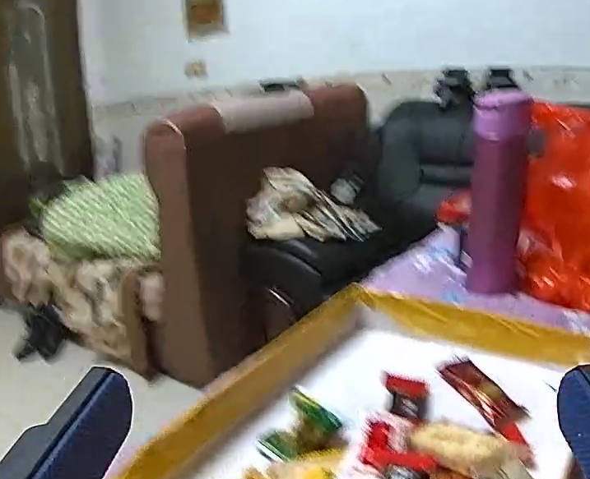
How far is the gold-rimmed tray located at (434,320) from where the picture was taken in cm?

44

How far does the purple flask lie from the point of view of this shot in cm?

50

